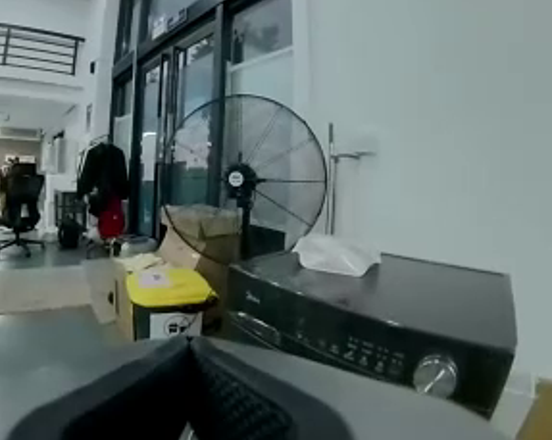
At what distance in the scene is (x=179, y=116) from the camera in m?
2.729

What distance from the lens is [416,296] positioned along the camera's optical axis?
0.591m

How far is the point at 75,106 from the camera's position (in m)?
4.373

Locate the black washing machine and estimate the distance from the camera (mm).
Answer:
[377,317], 487 mm

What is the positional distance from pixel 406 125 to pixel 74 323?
2248mm

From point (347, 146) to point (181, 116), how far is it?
78.98 inches

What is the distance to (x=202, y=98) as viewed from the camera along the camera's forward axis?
8.076ft

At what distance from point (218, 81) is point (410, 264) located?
2.048m

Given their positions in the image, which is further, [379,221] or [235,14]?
[235,14]

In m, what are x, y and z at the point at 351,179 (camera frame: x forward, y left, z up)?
(1.324, -0.337, 0.175)

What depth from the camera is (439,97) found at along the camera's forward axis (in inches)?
41.74

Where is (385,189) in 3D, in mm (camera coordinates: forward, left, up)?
(1233, -459, 122)

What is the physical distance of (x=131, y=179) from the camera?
3.372 m

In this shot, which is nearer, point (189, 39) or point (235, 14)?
point (235, 14)

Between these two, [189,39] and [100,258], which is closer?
[189,39]

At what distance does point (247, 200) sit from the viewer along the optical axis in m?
1.372

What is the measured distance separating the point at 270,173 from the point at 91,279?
205.2 cm

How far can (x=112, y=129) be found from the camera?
12.606ft
